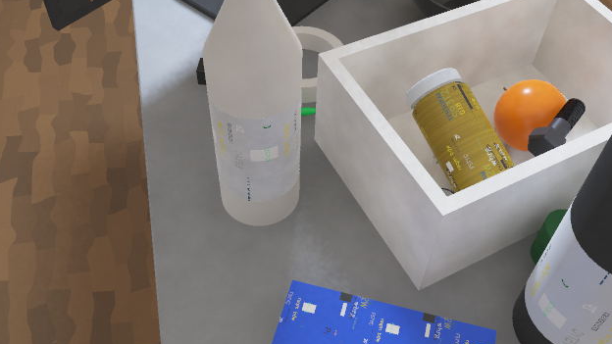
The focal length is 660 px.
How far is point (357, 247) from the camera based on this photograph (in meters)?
0.617

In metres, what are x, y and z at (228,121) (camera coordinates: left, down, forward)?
(0.061, -0.040, 0.521)

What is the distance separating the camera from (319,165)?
0.677 metres

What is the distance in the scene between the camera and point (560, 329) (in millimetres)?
502

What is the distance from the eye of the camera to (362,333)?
0.534 m

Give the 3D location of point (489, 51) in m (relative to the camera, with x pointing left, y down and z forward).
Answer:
(-0.201, -0.132, 0.711)

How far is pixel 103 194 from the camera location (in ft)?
4.952

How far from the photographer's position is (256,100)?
49.6 cm

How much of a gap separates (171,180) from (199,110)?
9.8 cm

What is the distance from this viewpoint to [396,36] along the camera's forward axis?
24.45 inches

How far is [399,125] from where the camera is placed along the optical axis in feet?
2.324

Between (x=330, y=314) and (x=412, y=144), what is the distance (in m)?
0.227

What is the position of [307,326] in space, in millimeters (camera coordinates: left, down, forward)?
(-1, 125, 537)

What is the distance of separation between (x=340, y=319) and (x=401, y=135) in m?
0.237

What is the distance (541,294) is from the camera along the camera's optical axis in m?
0.506
